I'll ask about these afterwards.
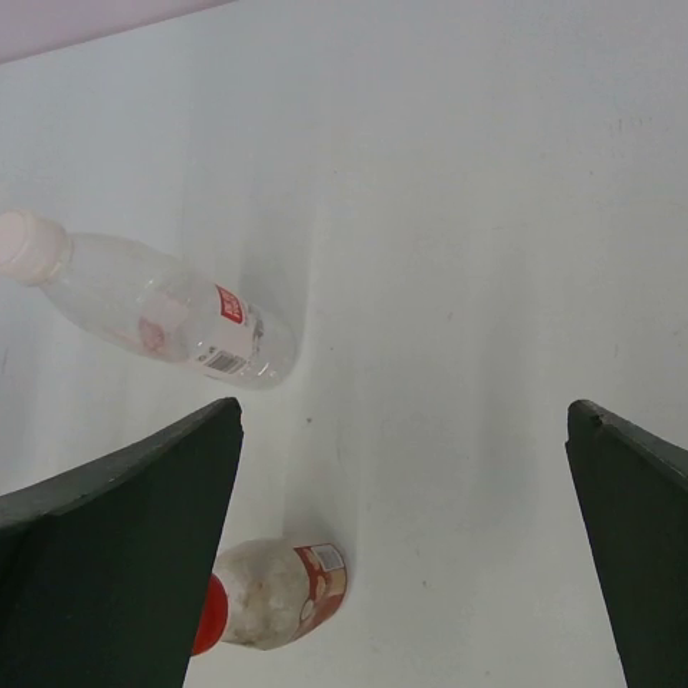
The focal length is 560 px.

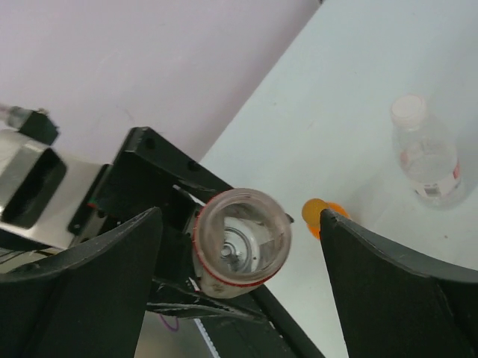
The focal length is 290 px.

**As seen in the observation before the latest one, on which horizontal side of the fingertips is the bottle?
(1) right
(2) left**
(2) left

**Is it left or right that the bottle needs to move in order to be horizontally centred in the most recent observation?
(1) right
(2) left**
(2) left

